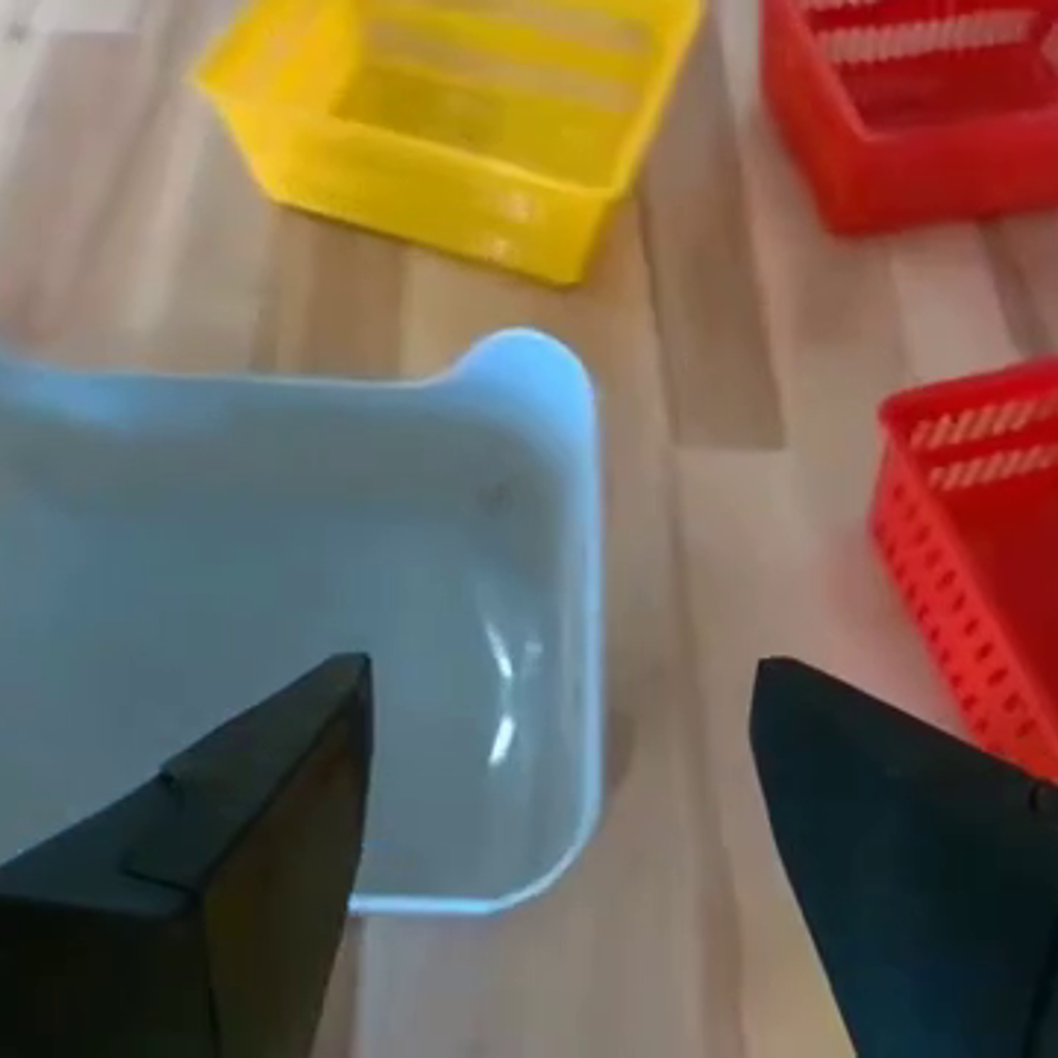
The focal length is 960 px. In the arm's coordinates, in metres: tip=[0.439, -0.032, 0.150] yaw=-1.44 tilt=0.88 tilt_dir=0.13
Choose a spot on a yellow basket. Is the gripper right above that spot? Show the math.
Yellow basket: at (551, 74)
Going straight down, the gripper lands at: (535, 922)
Gap right in the picture ≈ 0.013 m
Gap up in the picture ≈ 0.319 m
Picture right, in the arm's axes = (cos(yaw), sin(yaw)) = (cos(-1.44), sin(-1.44)) = (0.130, -0.991)
Picture up, in the arm's axes = (-sin(yaw), cos(yaw)) = (0.991, 0.130)
Move = gap right * picture right + gap up * picture up = 0.013 * (0.130, -0.991) + 0.319 * (0.991, 0.130) = (0.318, 0.029) m
Goal = tip + move = (0.439, -0.032) + (0.318, 0.029) = (0.757, -0.003) m
Length of the move = sqrt(0.318^2 + 0.029^2) = 0.319 m
Lined up (within 0.02 m)? 0.319 >= 0.02, so no
